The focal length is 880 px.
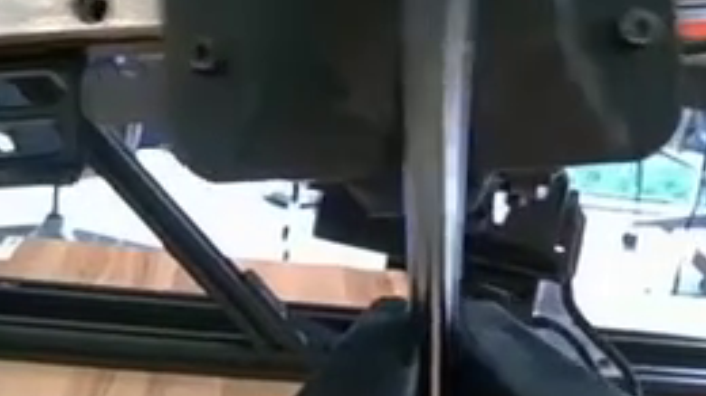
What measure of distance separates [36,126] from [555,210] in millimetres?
419

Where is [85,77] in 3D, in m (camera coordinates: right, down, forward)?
(-0.044, -0.020, 0.143)

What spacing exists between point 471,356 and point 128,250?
24.95 inches

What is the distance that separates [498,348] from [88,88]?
0.285 feet

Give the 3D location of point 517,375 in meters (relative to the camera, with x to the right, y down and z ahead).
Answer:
(0.015, 0.016, 0.082)

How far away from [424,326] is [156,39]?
0.068 metres

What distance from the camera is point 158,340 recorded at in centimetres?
54.6

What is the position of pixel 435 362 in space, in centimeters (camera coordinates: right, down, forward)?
(0.9, 1.7, 9.3)

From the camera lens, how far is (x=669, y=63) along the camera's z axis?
11.9 cm

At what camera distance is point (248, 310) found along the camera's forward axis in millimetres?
537

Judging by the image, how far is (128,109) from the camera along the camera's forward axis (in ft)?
0.467

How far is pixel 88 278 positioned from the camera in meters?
0.633

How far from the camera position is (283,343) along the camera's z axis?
0.545m

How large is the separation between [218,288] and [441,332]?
44.8 cm

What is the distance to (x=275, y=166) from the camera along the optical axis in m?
0.119

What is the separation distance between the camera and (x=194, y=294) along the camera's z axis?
601mm

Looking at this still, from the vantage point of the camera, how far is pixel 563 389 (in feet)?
0.257
